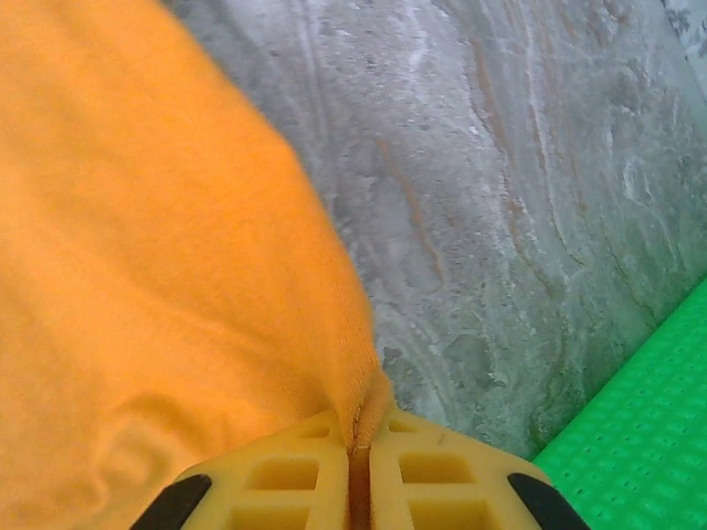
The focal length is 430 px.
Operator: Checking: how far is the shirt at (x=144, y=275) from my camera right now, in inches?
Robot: 5.5 inches
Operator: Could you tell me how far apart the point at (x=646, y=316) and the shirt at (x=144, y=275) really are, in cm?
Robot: 24.4 centimeters
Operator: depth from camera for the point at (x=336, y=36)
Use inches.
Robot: 6.5 inches
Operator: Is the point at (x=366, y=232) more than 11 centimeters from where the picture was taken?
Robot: yes
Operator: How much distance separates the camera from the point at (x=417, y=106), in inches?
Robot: 7.0 inches
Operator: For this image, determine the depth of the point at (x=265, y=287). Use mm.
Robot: 145 millimeters
